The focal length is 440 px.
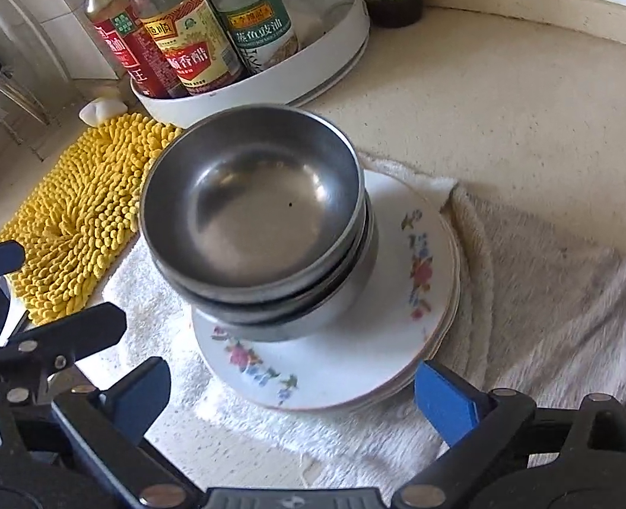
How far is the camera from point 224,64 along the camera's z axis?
0.377 meters

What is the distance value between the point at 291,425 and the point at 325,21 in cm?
38.5

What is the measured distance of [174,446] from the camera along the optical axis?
0.273 metres

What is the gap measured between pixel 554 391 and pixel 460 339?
0.068 metres

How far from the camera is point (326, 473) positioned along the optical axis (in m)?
0.230

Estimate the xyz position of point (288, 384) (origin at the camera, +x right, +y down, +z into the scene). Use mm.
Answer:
(-13, 72, 238)

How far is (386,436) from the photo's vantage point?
0.753 feet

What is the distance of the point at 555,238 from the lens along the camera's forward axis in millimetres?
280

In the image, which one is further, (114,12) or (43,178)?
(43,178)

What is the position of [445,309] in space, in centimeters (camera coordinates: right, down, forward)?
(7.2, 3.0, 23.1)

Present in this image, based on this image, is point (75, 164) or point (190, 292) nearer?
point (190, 292)

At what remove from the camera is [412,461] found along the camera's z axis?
21.4 cm

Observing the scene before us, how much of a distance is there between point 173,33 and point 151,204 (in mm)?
209

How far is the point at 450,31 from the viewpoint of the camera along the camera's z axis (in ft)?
1.418

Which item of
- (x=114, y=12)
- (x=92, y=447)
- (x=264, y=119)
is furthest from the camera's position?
(x=114, y=12)

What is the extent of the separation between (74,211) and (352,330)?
35.2 centimetres

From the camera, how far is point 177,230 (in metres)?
0.217

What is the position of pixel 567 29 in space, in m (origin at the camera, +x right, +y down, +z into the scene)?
(0.284, -0.249, 0.386)

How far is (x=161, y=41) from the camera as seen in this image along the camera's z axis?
343 mm

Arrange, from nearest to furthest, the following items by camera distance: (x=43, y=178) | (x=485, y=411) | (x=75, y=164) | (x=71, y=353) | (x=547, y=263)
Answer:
(x=485, y=411)
(x=71, y=353)
(x=547, y=263)
(x=75, y=164)
(x=43, y=178)

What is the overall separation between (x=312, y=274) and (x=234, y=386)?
9.7 cm

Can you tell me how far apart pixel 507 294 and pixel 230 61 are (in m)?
0.309

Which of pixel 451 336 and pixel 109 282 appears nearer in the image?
pixel 451 336
